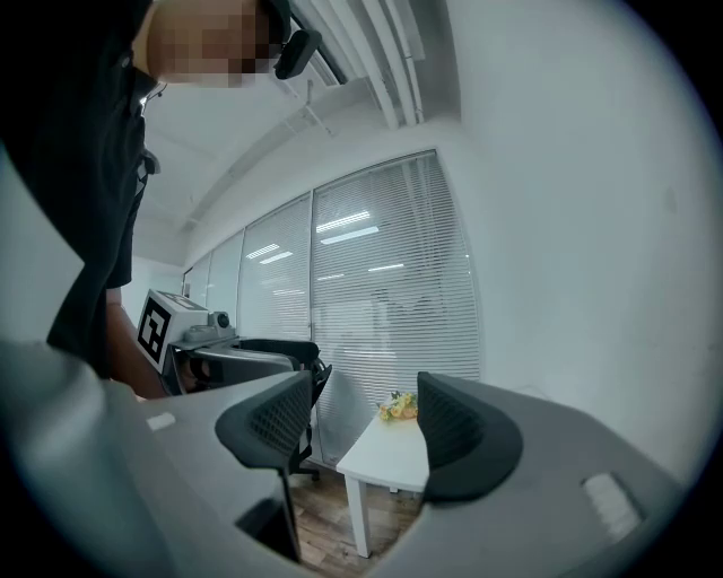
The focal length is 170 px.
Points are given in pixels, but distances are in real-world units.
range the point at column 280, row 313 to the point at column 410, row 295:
3.7 feet.
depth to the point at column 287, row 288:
4.8 feet.
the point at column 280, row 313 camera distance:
4.8 feet.
